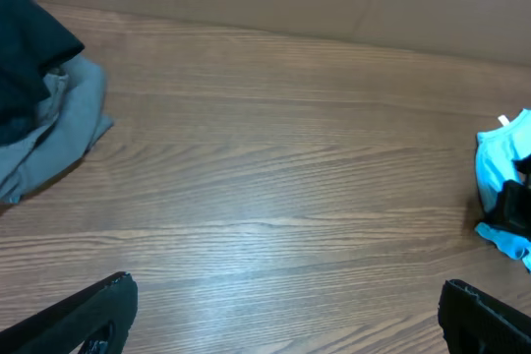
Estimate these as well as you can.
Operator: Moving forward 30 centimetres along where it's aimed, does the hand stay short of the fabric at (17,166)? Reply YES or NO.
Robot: NO
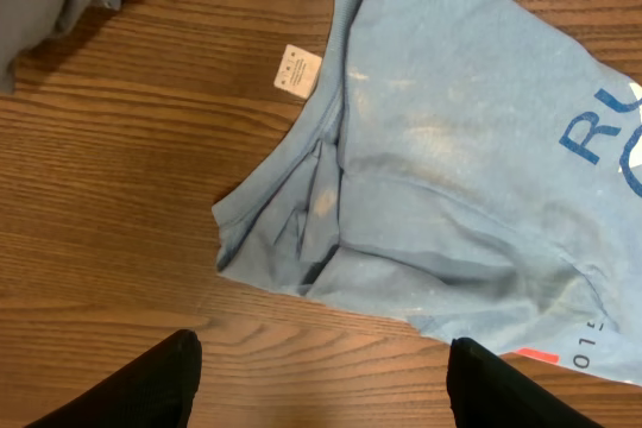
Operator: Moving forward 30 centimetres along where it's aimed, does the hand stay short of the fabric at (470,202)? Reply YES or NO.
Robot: NO
